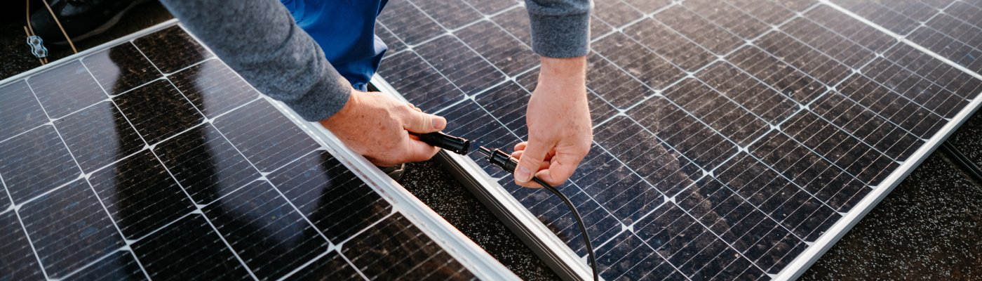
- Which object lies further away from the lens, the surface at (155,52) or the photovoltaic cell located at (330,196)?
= surface at (155,52)
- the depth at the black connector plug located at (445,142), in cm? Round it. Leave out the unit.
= 87
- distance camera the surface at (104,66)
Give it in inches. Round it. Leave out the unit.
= 41
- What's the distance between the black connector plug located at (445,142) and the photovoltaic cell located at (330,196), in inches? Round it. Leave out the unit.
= 5
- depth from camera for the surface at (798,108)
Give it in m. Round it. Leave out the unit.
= 1.08
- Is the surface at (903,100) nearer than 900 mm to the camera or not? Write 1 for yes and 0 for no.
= 0
